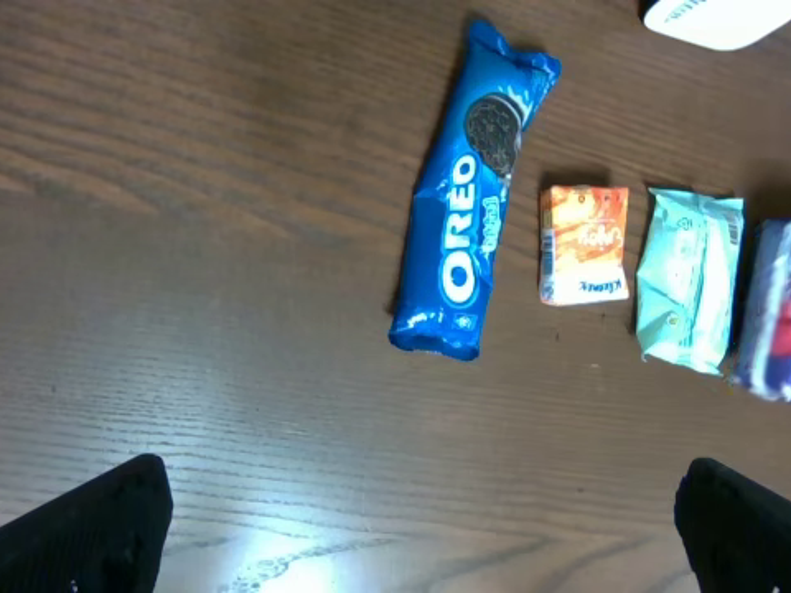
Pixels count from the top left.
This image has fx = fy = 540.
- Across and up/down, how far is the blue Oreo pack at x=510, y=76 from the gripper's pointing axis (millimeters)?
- Right by 51 millimeters / up by 51 millimeters
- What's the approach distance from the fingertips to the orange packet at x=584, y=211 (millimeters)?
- 250 millimeters
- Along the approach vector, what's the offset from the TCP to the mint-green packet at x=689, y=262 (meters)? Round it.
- 0.26 meters
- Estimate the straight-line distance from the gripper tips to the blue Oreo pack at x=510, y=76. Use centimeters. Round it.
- 27 centimeters
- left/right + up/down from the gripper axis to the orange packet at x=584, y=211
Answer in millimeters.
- Right by 101 millimeters / down by 25 millimeters
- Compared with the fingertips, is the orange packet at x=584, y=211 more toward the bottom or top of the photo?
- Top
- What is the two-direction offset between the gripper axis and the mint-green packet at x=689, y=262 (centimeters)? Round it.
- Right by 18 centimeters / down by 6 centimeters
